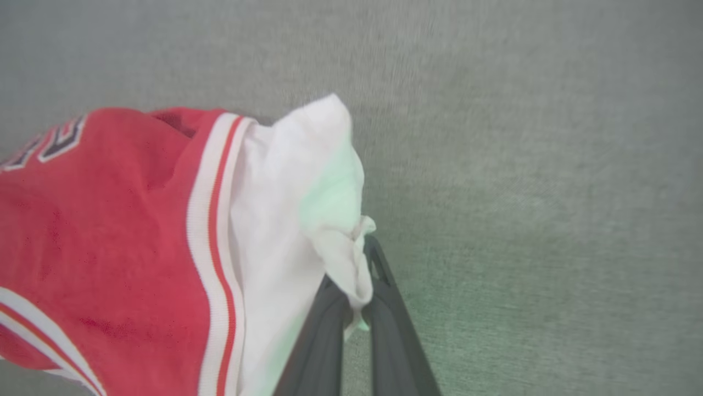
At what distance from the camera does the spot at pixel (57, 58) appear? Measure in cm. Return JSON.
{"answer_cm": 20.7}
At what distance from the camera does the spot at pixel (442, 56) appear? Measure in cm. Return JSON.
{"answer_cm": 15.0}
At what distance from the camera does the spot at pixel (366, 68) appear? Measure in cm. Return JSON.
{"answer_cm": 15.6}
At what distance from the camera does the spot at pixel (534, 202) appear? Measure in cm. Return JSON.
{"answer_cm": 13.0}
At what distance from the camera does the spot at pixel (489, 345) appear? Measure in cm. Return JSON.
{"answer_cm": 12.5}
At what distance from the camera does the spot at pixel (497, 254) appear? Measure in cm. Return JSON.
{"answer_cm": 12.9}
